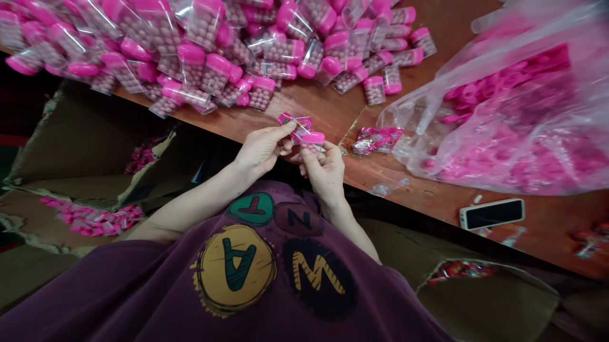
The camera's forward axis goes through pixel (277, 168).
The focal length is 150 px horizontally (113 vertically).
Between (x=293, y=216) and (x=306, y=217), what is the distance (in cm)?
2.6

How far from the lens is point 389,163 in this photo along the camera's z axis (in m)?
0.357

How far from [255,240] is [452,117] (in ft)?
1.728

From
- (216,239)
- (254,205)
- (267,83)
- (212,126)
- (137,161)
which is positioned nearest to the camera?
(216,239)

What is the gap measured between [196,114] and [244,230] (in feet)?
0.990

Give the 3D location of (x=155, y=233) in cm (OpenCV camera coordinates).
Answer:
(-17.5, 12.4, 21.6)

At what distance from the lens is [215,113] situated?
1.014ft

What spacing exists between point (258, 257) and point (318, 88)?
405mm

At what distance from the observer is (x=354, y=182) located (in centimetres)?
35.8

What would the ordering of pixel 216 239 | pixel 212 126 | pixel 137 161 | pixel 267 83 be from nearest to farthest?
pixel 216 239
pixel 267 83
pixel 212 126
pixel 137 161

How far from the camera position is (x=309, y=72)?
0.949 feet

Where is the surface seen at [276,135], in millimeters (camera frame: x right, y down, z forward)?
(-1, -70, 238)

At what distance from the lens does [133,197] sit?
414 mm

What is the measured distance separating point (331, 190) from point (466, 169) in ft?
1.166

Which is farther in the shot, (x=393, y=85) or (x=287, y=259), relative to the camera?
(x=393, y=85)

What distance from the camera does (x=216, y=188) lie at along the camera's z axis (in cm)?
23.8

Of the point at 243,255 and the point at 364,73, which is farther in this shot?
the point at 364,73

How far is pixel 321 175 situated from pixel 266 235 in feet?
0.461

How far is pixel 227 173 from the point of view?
0.760 ft

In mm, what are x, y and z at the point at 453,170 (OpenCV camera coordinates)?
(405, 6, 343)

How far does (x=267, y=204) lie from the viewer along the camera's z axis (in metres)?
0.254

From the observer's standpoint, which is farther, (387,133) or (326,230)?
(387,133)

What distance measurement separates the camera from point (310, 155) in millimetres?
253
